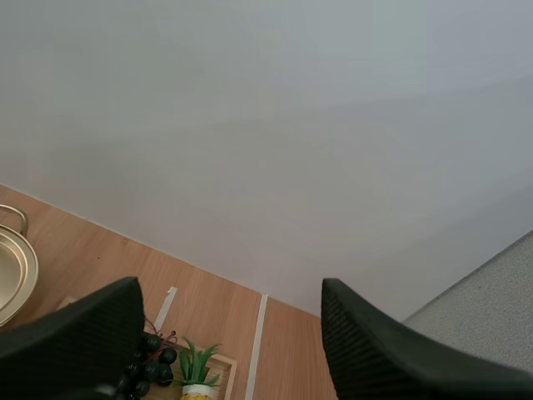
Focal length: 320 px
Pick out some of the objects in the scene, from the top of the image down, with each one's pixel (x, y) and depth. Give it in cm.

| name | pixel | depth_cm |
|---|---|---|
| gold metal pot | [18, 260] | 40.0 |
| dark grape bunch | [151, 363] | 39.0 |

